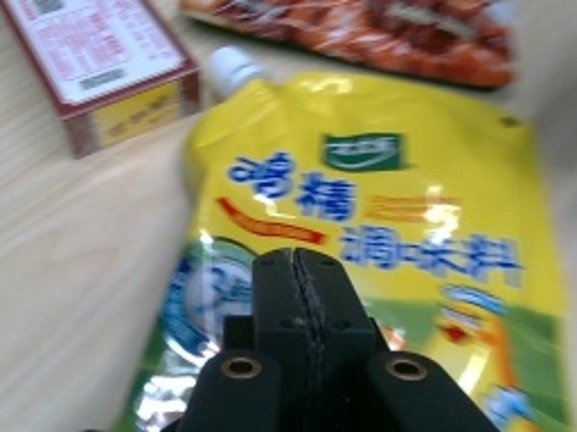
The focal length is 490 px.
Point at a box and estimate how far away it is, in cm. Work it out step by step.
Position in the image: (116, 66)
Opposite edges: (41, 76), (160, 18)
Span in the image = √((160 − 41)² + (76 − 18)²) = 132 px
Actual span ≈ 5.7 cm
Distance from the camera = focal length × actual span / span in the image = 490 × 5.7 / 132 = 21.2 cm
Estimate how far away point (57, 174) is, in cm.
19.6
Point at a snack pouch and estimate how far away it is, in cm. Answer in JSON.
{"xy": [370, 169], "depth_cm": 18.7}
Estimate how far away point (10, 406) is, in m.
0.154
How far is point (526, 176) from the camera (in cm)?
19.5
